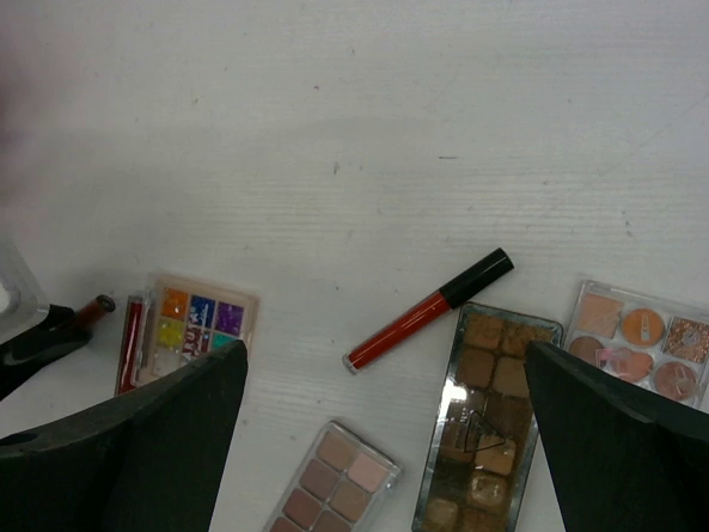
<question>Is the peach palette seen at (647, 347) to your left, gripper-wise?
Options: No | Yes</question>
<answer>No</answer>
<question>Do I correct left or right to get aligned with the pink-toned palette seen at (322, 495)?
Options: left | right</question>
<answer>left</answer>
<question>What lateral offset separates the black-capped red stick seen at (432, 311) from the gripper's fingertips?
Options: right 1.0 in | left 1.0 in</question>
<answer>right 1.0 in</answer>
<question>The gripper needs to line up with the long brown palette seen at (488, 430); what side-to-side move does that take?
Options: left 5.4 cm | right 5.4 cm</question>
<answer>right 5.4 cm</answer>
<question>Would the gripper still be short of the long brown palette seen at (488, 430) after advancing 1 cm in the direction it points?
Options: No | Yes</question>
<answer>Yes</answer>
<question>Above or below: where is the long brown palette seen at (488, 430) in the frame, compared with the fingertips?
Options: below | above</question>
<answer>below</answer>
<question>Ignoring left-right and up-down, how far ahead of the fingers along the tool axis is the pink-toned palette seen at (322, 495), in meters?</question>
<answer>0.007 m.</answer>
